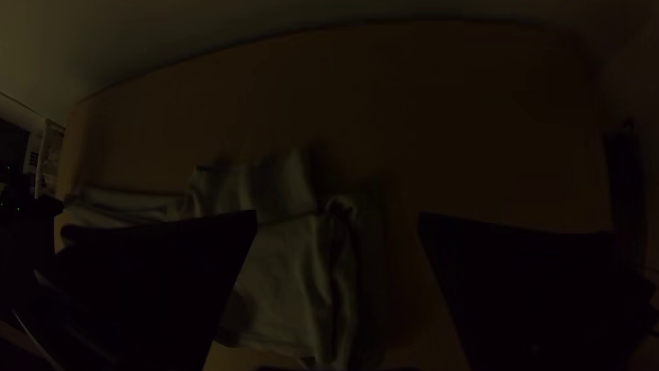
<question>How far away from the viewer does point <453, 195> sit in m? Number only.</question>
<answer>0.249</answer>
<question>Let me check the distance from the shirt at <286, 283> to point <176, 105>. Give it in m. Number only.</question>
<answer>0.311</answer>
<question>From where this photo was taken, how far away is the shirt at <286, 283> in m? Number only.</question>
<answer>0.269</answer>
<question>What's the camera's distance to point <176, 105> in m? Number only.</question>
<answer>0.353</answer>
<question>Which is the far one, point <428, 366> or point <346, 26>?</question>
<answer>point <346, 26></answer>
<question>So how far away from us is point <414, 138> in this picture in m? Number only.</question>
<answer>0.266</answer>
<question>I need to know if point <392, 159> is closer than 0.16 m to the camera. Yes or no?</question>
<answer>no</answer>
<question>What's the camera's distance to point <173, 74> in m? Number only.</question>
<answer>0.370</answer>
